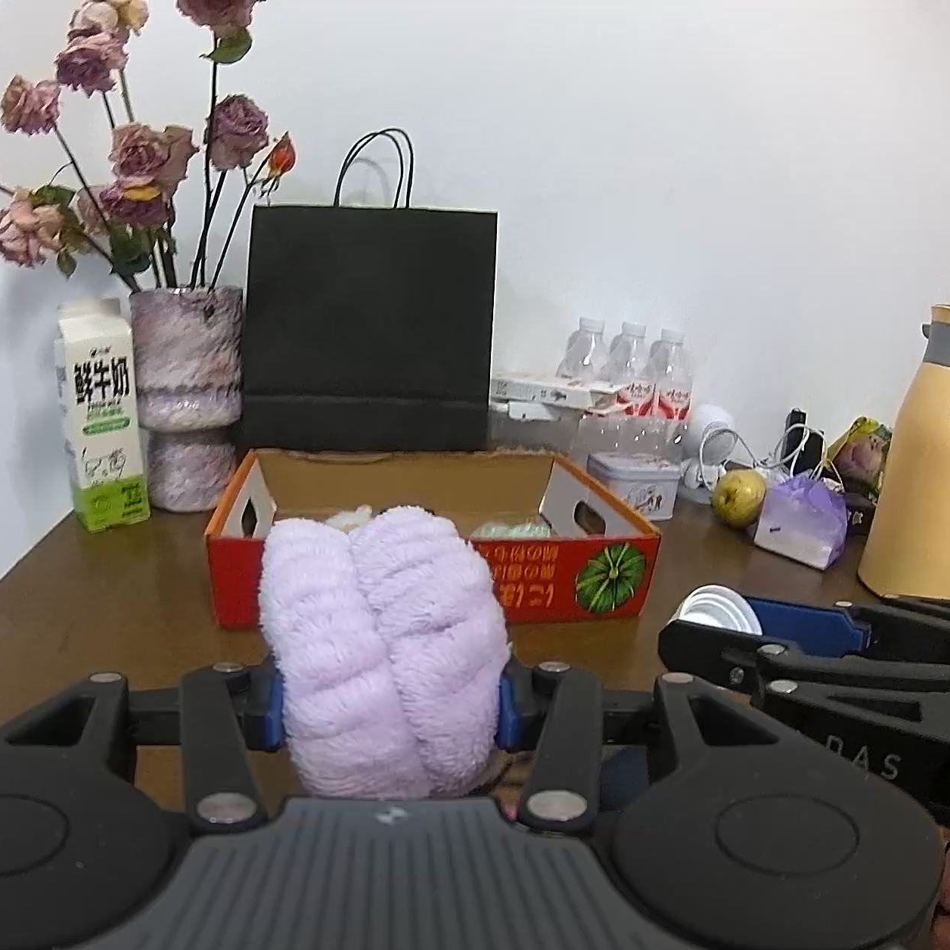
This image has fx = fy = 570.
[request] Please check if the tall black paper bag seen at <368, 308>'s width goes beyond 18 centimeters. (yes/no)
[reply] Yes
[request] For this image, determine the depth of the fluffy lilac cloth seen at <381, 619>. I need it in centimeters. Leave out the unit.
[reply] 11.6
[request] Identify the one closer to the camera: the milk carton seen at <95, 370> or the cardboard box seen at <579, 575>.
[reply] cardboard box
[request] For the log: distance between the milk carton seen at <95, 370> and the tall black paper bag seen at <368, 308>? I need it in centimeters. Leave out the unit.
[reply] 27.7
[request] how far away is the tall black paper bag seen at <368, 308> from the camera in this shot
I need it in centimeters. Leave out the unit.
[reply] 53.9
